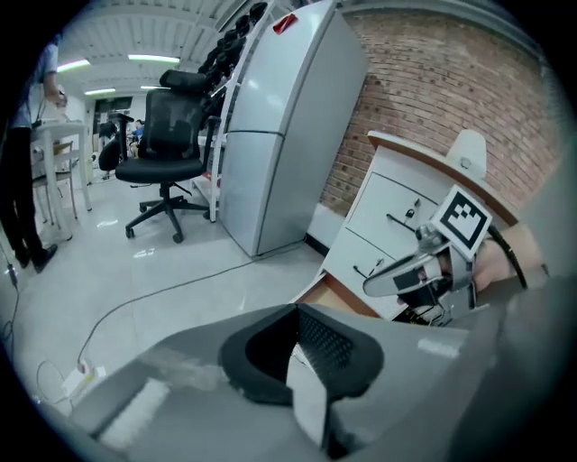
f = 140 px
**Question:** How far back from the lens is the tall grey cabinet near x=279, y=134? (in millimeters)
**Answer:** 476 millimeters

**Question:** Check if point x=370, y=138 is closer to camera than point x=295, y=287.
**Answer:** Yes

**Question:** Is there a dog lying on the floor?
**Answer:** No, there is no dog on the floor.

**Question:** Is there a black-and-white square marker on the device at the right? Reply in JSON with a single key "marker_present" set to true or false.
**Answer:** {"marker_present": true}

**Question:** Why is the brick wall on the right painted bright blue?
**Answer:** The brick wall isn't bright blue; it is brownish.

